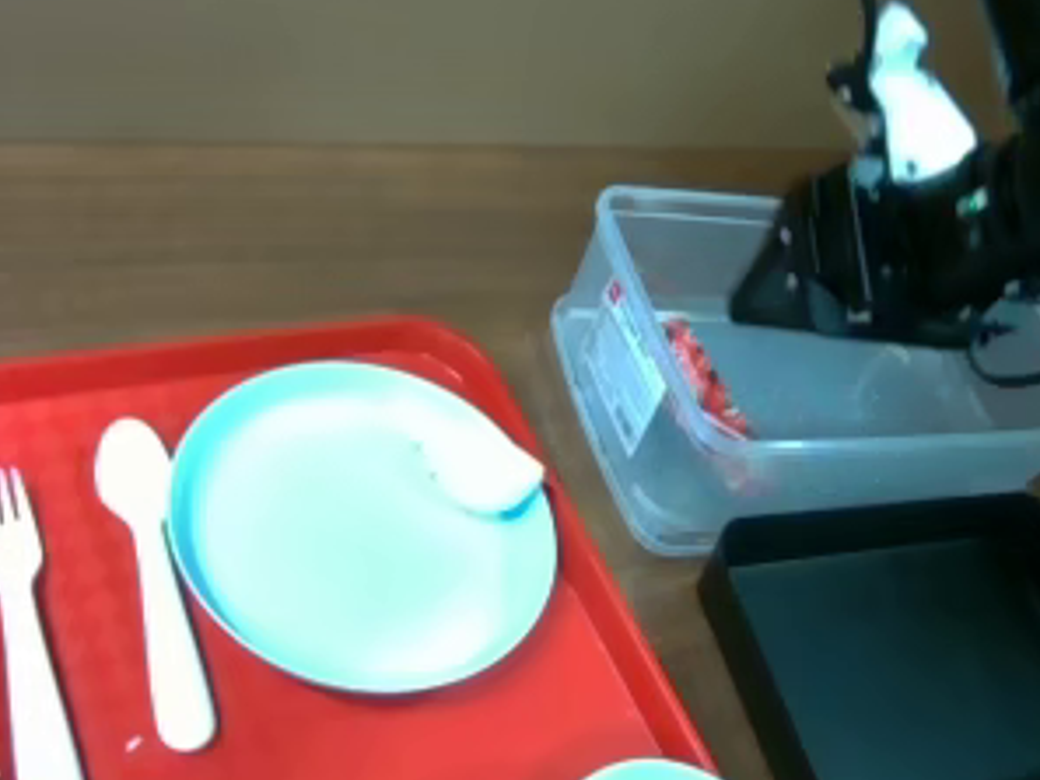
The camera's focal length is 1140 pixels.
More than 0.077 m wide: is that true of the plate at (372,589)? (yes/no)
yes

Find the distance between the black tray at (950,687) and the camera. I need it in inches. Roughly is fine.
about 25 in

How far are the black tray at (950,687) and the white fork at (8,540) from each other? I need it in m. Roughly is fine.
about 0.48 m

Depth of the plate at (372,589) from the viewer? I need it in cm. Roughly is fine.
about 53 cm

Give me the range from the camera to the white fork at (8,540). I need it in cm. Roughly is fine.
about 47 cm

